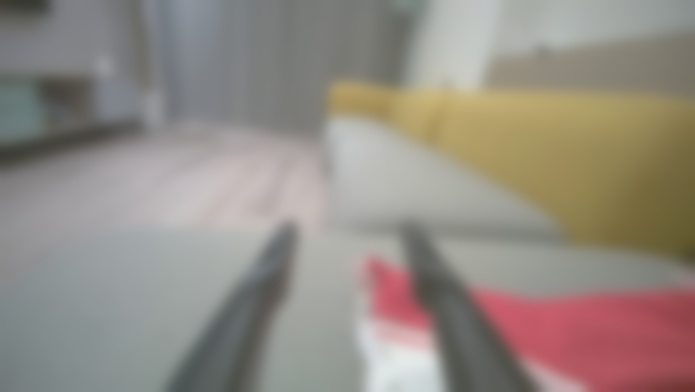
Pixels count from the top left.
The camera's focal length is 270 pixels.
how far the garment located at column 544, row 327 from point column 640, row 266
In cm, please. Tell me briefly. My estimate is 37 cm.
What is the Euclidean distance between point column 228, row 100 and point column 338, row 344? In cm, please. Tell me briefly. Approximately 371 cm.
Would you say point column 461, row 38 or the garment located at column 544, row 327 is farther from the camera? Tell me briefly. It's point column 461, row 38.
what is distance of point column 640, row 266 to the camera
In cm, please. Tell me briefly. Roughly 42 cm from the viewpoint.
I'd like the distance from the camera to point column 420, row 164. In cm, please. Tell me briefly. About 92 cm.
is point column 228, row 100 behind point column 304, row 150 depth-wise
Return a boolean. true
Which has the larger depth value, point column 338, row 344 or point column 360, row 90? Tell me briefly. Point column 360, row 90, by depth.
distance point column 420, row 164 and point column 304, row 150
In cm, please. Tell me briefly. It's about 180 cm.
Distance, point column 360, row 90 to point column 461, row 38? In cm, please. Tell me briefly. The distance is about 98 cm.
